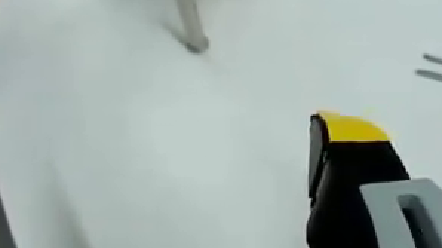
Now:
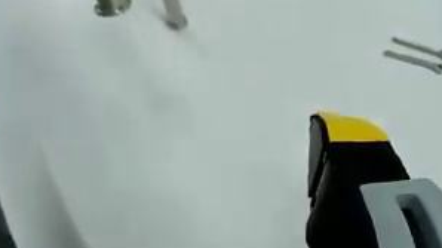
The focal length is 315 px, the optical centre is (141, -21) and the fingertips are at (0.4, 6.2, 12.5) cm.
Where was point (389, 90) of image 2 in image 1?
[421, 110]
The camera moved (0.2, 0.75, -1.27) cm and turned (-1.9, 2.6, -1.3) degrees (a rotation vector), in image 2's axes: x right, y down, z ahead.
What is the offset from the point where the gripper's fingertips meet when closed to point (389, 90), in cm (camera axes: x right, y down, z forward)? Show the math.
Match in image 1: (421, 110)
Lens distortion: too large to triangulate
Estimated depth ≈ 14.8 cm
Right of the camera ≈ 16.2 cm
Down from the camera ≈ 7.2 cm
From the fingertips = (right, down, depth) − fingertips = (16.2, 7.2, 14.8) − (0.4, 6.2, 12.5) = (15.8, 1.0, 2.3) cm
Between the fingers? no
